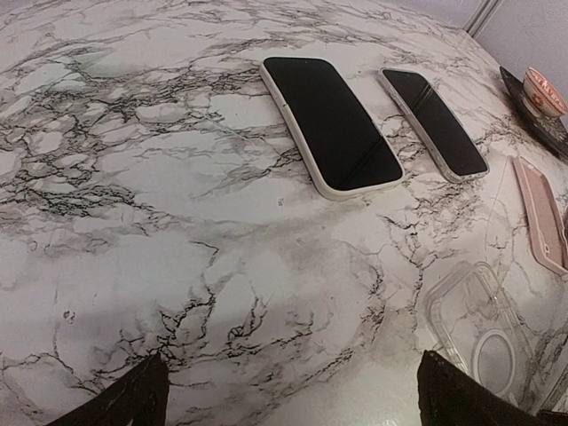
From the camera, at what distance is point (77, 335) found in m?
0.122

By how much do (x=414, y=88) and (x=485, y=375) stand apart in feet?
0.938

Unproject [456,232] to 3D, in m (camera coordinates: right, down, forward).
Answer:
(0.136, 0.011, 0.218)

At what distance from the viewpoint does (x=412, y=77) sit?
300 mm

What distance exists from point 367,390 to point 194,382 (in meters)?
0.094

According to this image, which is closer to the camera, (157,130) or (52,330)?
(52,330)

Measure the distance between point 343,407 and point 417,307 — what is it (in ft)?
0.266

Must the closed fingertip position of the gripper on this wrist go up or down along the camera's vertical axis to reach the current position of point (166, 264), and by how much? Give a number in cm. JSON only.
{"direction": "up", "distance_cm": 2.9}

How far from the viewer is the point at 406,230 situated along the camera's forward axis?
0.206 metres

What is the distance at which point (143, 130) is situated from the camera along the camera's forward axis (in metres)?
0.191

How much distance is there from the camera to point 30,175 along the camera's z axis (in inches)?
5.98

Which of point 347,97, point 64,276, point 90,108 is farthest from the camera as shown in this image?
point 347,97

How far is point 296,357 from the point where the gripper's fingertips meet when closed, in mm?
58

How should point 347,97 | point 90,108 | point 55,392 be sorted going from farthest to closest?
point 347,97 → point 90,108 → point 55,392

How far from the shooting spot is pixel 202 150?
195 millimetres

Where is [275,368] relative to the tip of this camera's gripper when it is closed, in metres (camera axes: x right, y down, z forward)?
(-0.008, 0.024, 0.049)

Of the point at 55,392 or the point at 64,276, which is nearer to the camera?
the point at 55,392

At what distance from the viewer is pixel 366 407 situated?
14.1 centimetres

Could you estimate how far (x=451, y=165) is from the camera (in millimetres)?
242

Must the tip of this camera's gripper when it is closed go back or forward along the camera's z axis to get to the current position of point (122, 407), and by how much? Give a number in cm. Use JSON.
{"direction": "back", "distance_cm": 3.0}

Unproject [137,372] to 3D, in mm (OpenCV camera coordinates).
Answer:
(-48, 48, 77)

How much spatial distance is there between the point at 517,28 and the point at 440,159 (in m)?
0.675

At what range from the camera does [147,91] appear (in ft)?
0.687

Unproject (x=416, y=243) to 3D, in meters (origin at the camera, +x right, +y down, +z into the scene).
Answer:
(0.092, 0.018, 0.203)

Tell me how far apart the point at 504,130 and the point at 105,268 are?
0.486m

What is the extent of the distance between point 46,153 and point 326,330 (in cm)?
22.3
